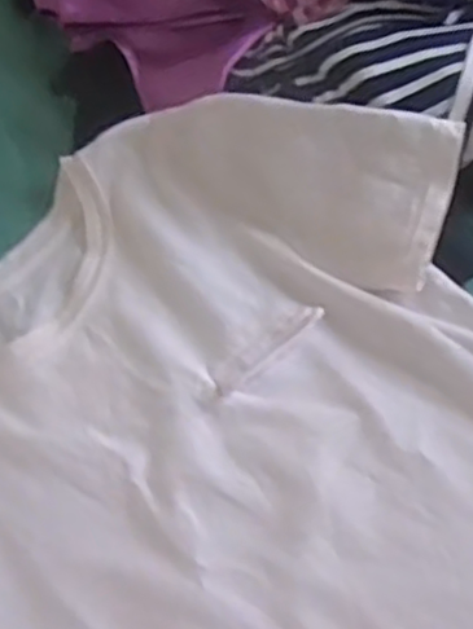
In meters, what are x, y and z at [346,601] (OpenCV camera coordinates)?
(0.062, 0.163, 0.461)

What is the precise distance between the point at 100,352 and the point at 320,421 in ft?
0.521

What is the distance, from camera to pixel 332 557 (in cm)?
47.4

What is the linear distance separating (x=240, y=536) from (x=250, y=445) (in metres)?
0.056

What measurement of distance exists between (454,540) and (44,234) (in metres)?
0.363

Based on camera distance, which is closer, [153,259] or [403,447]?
[403,447]

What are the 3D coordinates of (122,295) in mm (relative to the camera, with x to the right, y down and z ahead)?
(-75, -11, 596)

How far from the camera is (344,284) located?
542 millimetres

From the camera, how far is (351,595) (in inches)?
18.18

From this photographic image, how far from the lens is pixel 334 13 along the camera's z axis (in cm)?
59.1

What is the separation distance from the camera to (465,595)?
1.475ft

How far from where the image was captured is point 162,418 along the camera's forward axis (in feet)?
1.779

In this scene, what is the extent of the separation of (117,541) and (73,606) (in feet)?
0.145

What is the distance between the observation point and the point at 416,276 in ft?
1.730

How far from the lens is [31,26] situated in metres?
0.731

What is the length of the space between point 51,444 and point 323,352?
18.2cm

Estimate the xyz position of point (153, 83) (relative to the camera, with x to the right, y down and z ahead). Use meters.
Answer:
(-0.057, -0.168, 0.647)

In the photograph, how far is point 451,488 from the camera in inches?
18.70

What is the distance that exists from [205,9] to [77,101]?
0.390ft
